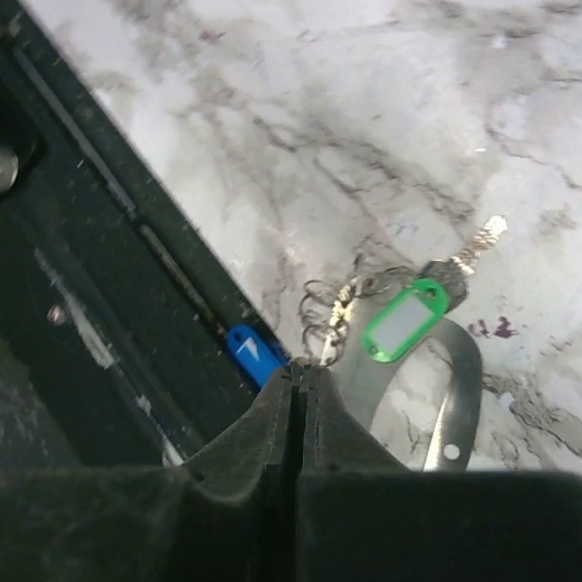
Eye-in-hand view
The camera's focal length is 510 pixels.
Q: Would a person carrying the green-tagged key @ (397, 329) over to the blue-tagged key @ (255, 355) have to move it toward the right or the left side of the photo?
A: left
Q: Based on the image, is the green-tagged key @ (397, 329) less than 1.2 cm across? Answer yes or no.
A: no
